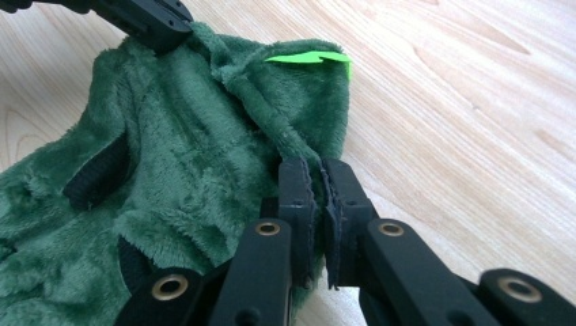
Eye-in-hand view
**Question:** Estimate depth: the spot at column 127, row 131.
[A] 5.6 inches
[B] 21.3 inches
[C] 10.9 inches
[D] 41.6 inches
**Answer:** A

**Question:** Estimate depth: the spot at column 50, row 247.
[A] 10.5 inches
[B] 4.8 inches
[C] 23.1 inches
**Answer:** B

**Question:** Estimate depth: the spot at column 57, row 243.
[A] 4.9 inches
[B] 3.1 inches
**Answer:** A

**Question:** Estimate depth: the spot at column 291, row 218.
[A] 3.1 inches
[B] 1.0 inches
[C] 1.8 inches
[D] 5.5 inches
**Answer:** A

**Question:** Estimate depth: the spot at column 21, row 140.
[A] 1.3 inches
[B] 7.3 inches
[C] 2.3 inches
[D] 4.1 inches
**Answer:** B

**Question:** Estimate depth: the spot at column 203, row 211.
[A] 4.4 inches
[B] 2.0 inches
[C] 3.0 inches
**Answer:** A

